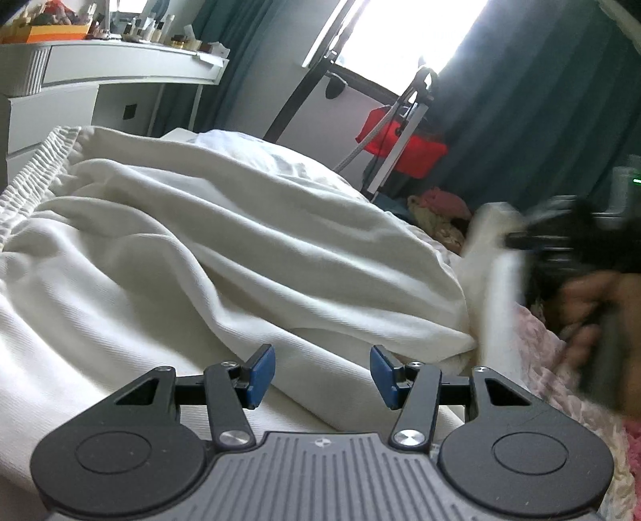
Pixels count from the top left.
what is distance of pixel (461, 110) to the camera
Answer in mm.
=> approximately 1198 mm
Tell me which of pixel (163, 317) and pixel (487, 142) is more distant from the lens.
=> pixel (487, 142)
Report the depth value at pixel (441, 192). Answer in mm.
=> approximately 1314 mm
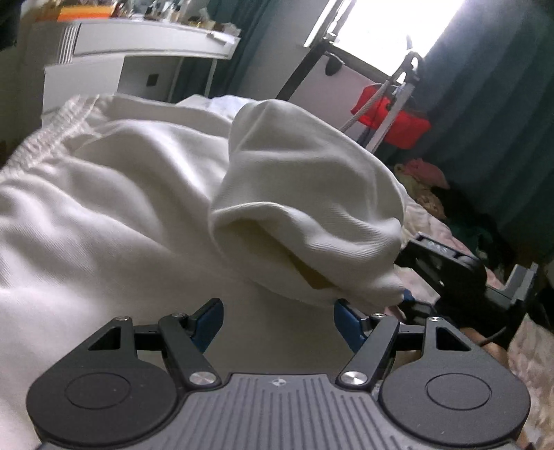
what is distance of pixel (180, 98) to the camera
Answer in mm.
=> approximately 1615 mm
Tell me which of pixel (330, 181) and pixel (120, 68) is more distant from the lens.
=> pixel (120, 68)
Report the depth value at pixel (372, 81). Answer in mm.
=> approximately 1308 mm
